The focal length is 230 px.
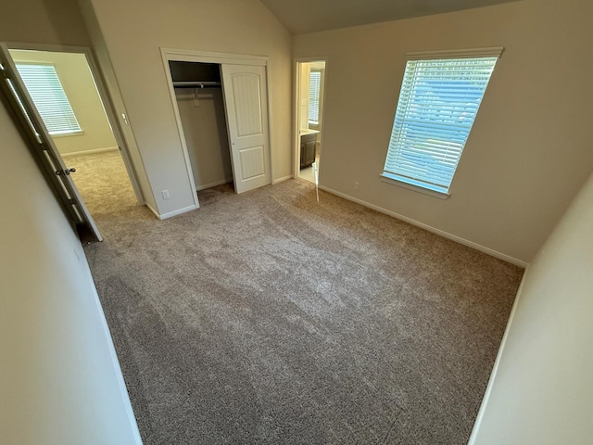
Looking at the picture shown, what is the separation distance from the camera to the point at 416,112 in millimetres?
2768

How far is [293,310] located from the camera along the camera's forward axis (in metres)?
2.05

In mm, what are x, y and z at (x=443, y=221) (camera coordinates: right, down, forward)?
(1877, -18, 2984)

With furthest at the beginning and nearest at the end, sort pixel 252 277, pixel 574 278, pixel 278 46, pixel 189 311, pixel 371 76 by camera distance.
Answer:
pixel 278 46
pixel 371 76
pixel 252 277
pixel 189 311
pixel 574 278

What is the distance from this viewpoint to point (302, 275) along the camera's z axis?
242 cm

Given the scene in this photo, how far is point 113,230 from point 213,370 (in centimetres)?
255

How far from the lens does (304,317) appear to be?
1985mm

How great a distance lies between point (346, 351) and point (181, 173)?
3.08m

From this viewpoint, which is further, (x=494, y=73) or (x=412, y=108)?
(x=412, y=108)

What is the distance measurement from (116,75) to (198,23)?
1140mm

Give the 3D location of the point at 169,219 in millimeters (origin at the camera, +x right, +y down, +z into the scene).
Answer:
(-1837, -47, 3365)

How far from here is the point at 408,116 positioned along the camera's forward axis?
9.34 feet

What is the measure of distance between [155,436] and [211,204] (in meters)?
2.94

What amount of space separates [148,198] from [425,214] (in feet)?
13.1

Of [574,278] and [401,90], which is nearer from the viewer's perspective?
[574,278]

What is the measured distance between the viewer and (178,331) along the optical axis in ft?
6.08

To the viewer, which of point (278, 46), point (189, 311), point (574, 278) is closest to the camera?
point (574, 278)

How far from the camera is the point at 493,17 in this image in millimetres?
2039

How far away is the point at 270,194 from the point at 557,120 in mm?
3462

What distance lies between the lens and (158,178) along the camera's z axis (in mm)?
3164

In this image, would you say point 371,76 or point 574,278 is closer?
point 574,278

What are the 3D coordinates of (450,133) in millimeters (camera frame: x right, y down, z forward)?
(1714, -993, 2594)

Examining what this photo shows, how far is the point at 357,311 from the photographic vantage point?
2.04 metres
